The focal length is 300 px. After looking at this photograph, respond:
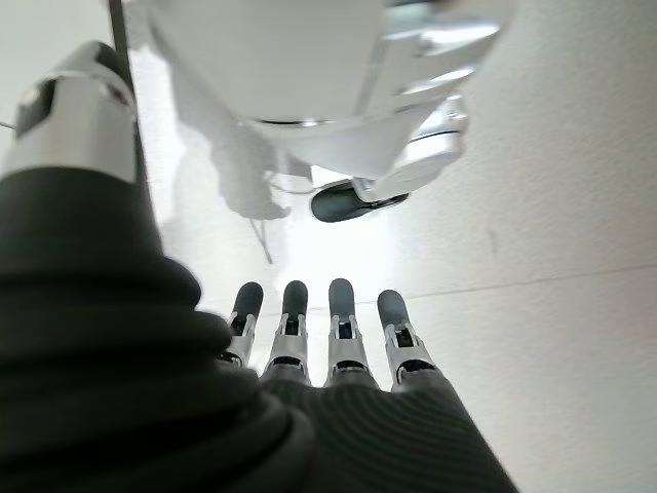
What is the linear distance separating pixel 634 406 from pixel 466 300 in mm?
381

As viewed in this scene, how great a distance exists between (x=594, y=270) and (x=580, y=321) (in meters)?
0.09

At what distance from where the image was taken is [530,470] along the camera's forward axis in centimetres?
53.0

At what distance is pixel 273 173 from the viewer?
1.629 feet

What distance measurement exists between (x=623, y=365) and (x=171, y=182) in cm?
85.5

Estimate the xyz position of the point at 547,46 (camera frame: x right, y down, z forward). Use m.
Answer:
(0.420, -0.345, 0.503)

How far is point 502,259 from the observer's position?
0.52 meters

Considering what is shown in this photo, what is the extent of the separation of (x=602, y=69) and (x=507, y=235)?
0.33 meters

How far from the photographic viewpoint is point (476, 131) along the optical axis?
51.4cm

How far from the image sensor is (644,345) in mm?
526

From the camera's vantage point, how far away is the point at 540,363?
0.53 metres

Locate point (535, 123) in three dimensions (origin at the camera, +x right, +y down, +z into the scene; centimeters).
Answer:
(40.1, -21.5, 51.3)

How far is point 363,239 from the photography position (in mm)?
521

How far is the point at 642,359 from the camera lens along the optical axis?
526 mm

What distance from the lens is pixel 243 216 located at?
0.50 metres

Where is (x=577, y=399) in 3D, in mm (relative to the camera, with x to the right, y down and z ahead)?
(494, 268, 528)

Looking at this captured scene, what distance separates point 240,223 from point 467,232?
1.278 ft

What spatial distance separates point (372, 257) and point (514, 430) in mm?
402
